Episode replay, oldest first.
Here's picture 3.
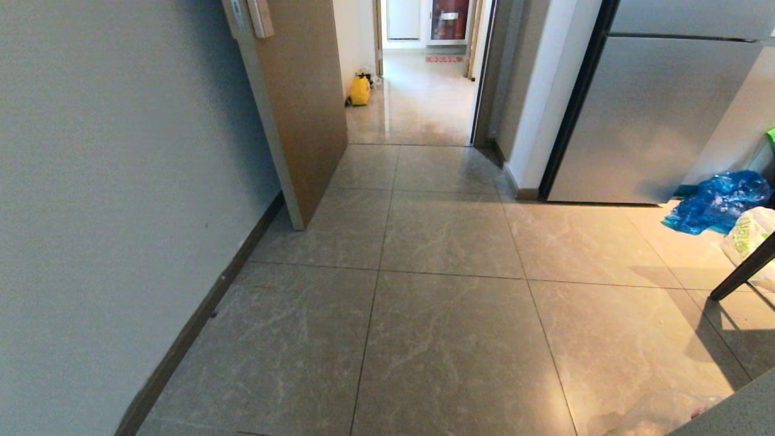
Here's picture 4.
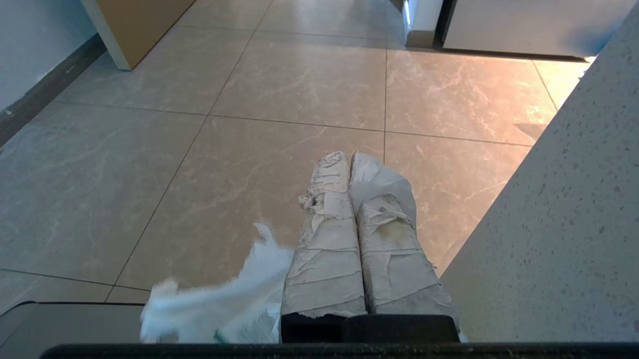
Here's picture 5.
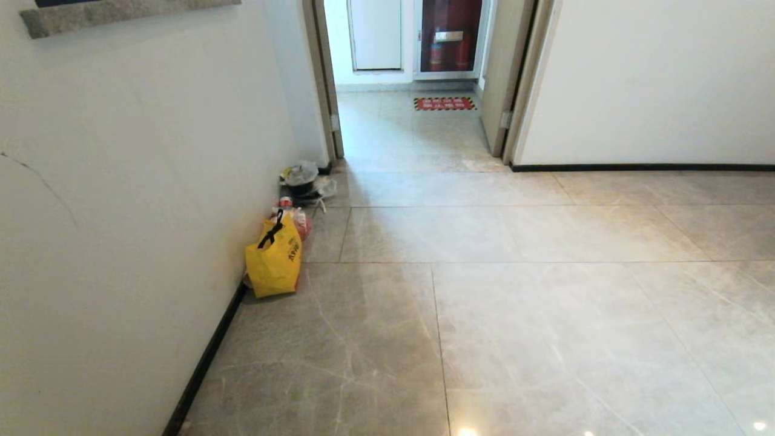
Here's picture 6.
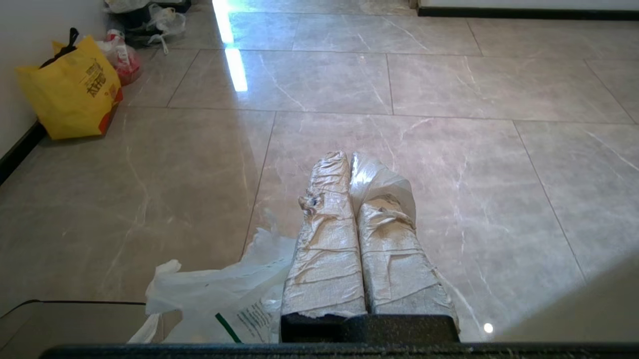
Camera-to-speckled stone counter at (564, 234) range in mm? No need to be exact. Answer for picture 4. 239 millimetres
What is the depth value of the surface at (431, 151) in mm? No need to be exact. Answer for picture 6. 1048 millimetres
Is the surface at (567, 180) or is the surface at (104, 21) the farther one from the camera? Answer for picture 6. The surface at (104, 21)
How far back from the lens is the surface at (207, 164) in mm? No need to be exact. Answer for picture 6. 1021 millimetres
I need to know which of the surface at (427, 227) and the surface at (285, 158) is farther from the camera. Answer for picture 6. The surface at (285, 158)
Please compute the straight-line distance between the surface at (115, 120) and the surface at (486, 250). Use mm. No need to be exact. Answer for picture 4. 1237 millimetres
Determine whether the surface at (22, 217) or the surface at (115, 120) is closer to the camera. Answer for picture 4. The surface at (22, 217)
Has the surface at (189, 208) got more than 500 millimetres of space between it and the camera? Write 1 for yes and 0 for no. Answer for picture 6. 1
